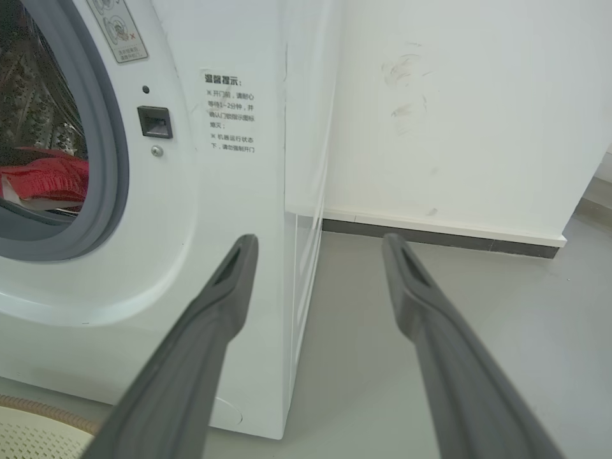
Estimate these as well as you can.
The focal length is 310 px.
| measured depth of the spot at x=157, y=377 | 0.063 m. |
| true distance the baseboard at x=438, y=230 to the spot at x=141, y=222 | 0.782 m. |
| the baseboard at x=438, y=230 depth estimate | 0.867 m. |
| measured depth of the spot at x=569, y=169 | 0.735 m. |
| line length the spot at x=611, y=187 to the spot at x=157, y=377 | 1.635 m. |
| depth to the spot at x=556, y=393 | 0.550 m. |
